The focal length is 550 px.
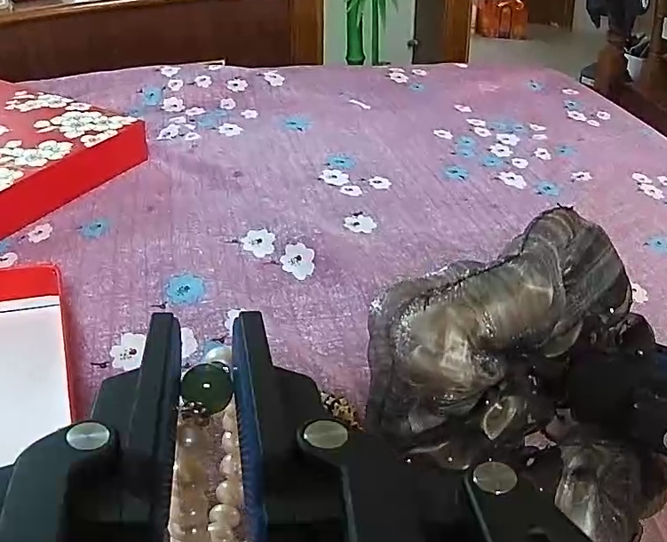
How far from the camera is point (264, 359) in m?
0.105

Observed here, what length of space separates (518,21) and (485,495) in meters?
4.422

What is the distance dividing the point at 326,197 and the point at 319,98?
199mm

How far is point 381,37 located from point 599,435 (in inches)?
36.95

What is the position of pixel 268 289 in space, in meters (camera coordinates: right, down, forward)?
(-0.037, 0.011, 0.317)

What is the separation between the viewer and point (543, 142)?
0.509 meters

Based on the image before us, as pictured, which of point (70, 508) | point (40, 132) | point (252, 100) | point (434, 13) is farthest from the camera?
point (434, 13)

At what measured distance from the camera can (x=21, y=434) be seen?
20.9cm

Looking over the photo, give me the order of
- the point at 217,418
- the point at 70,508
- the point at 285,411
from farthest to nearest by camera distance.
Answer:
the point at 217,418 > the point at 285,411 > the point at 70,508

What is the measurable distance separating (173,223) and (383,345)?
26.4 cm

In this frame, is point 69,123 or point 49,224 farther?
point 69,123

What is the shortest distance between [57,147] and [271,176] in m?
0.171

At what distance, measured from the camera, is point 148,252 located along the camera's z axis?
33.6 cm

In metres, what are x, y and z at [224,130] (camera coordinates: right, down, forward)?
(-0.100, -0.131, 0.489)

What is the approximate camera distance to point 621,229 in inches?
15.42

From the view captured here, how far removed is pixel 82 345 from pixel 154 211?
0.139m

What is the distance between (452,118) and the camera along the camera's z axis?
1.799 feet

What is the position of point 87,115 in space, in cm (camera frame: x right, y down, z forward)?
(-21.2, -13.4, 42.6)

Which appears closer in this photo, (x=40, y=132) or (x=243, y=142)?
(x=40, y=132)

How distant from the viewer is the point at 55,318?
0.270m

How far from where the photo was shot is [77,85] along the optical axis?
0.549 metres

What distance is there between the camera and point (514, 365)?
0.455 feet
